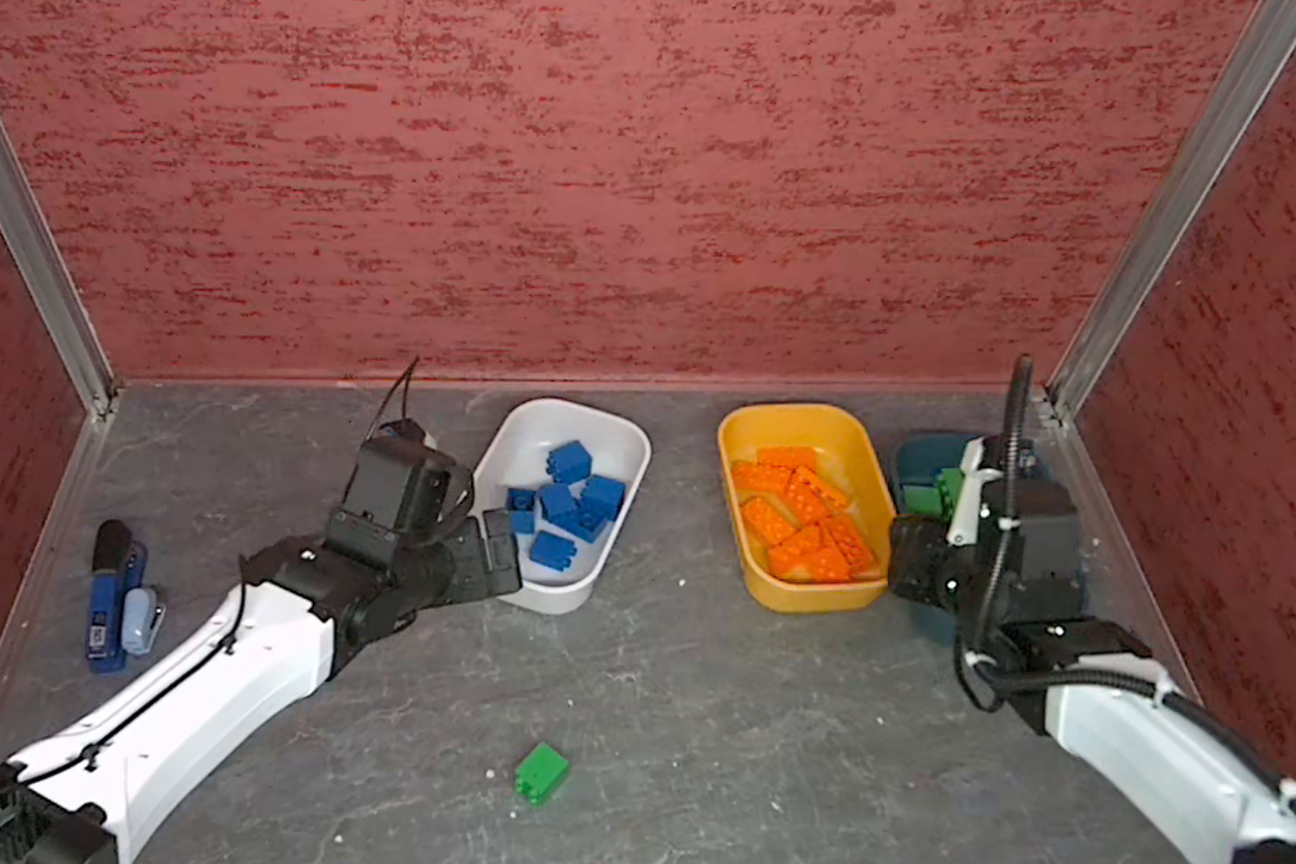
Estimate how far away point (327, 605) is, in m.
0.591
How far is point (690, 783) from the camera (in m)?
0.923
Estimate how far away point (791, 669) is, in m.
0.999
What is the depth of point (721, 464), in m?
1.091
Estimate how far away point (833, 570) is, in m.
1.063
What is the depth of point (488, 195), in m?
1.058
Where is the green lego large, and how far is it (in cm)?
(540, 769), 89.8 cm
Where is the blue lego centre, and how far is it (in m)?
(601, 498), 1.096 m
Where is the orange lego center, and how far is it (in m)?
(760, 511), 1.099 m
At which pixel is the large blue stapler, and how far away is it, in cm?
(121, 563), 104.8 cm
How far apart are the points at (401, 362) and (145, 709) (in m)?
0.789
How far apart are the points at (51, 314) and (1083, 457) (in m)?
1.241
